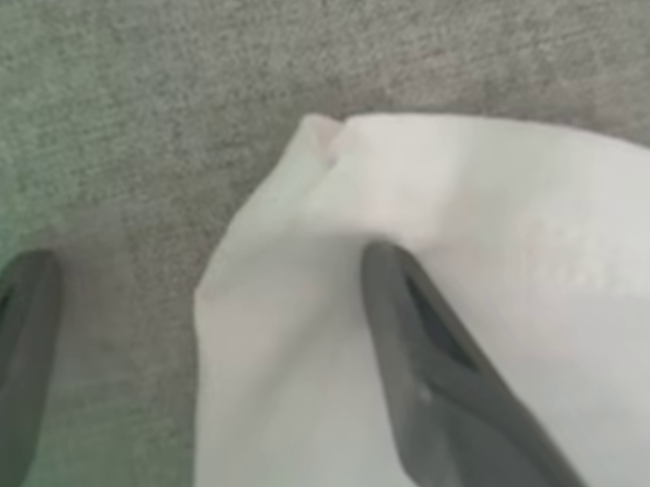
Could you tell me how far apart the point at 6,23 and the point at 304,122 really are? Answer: 0.045 m
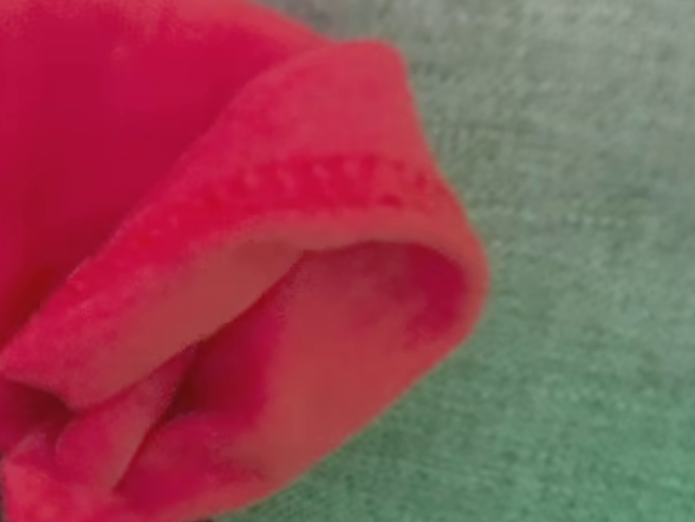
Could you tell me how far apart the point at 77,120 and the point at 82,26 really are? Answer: 0.008 m
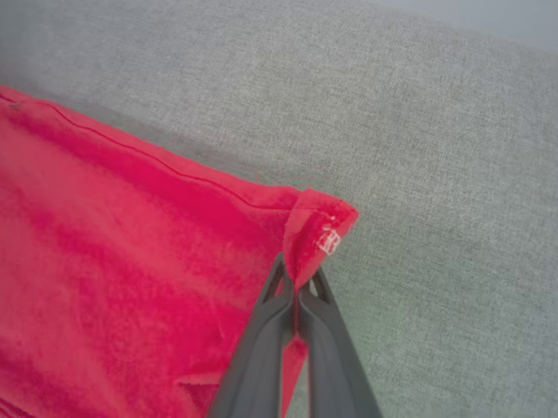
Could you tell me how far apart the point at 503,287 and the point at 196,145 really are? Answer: 0.193 m
